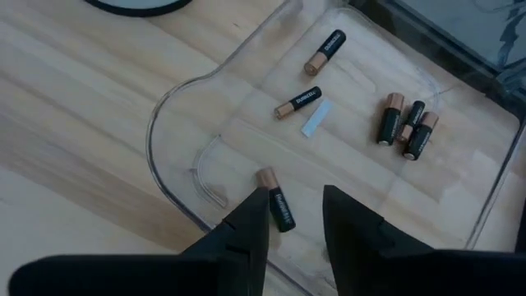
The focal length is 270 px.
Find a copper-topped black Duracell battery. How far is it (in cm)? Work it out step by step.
Location: (280, 209)
Endpoints: (262, 169), (288, 230)
Apparent size = sqrt((288 - 262)**2 + (230 - 169)**2) = 66 px
Real size ~ 5.1 cm
Distance from the camera = focal length * real size / apparent size = 270 * 5.1 / 66 = 20.9 cm
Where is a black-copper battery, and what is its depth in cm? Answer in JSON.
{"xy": [389, 123], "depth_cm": 24.0}
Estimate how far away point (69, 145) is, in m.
0.189
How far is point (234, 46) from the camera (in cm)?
23.1
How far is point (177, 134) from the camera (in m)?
0.206
